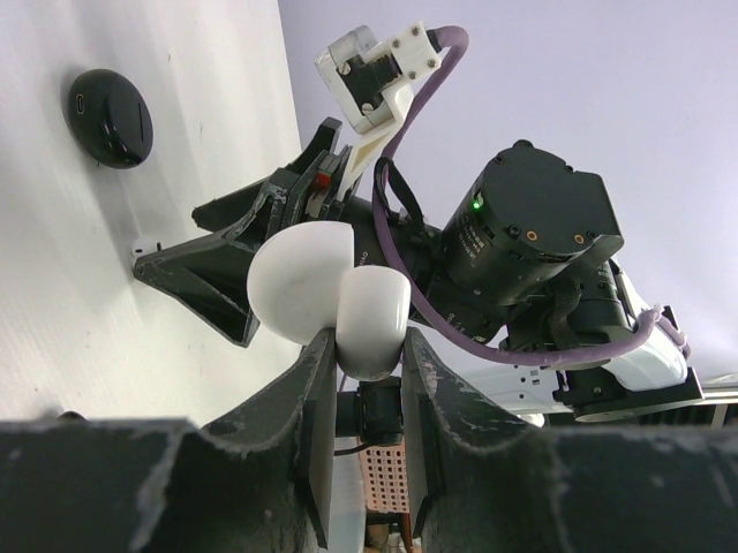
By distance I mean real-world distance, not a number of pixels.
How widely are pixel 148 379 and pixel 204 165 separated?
0.180 m

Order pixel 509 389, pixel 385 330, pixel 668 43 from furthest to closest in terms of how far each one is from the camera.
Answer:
pixel 668 43 → pixel 509 389 → pixel 385 330

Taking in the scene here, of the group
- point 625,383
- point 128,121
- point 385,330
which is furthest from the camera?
point 625,383

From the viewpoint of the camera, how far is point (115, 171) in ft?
0.814

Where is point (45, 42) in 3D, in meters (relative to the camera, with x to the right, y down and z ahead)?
(-0.152, -0.107, 0.204)

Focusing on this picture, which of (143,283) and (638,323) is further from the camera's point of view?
(638,323)

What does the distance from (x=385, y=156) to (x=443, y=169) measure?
58.2 cm

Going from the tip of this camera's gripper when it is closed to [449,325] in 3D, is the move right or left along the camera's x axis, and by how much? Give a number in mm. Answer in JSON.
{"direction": "right", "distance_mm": 41}

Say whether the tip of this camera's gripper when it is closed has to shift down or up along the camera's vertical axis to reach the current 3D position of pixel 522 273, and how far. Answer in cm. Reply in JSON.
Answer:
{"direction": "up", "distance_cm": 2.0}

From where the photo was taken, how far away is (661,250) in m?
0.826

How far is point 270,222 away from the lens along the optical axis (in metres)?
0.209

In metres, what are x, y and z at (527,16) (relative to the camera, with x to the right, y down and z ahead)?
(0.234, -0.401, 0.688)

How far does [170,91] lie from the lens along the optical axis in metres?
0.315

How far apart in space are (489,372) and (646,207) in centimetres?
49.6

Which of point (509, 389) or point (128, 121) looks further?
point (509, 389)

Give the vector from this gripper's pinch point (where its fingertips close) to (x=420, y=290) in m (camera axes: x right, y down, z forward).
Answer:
(0.026, -0.011, 0.090)

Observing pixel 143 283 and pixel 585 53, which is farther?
pixel 585 53

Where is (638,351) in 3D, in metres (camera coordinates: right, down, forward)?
(0.207, 0.060, 0.352)

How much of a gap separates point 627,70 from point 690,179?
0.731 feet

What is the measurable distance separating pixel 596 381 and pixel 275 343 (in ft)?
1.135

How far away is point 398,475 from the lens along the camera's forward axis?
3.290 ft

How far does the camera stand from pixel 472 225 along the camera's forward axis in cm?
19.8

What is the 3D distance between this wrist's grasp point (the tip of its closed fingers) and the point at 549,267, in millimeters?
89

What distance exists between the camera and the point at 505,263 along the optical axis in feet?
0.637

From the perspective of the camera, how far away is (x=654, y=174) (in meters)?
0.770

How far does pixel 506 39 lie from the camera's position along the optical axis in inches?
27.64

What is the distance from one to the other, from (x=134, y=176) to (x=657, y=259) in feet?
2.885
